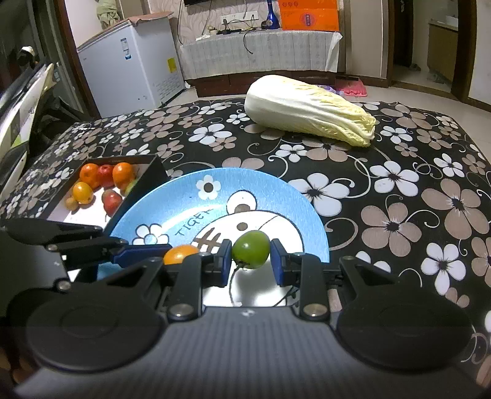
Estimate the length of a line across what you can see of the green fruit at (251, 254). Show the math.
Real span: about 2.5 cm
Edge pixels: (251, 230), (251, 269)
Span in the image = 269 - 230 = 39 px
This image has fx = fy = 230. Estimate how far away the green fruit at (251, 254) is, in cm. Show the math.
Depth = focal length * real span / span in the image = 230 * 2.5 / 39 = 14.7 cm
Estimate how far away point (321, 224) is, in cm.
17.5
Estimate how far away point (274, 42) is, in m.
1.370
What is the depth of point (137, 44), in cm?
137.6
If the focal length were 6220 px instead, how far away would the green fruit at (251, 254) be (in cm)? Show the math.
Depth = focal length * real span / span in the image = 6220 * 2.5 / 39 = 398.7 cm
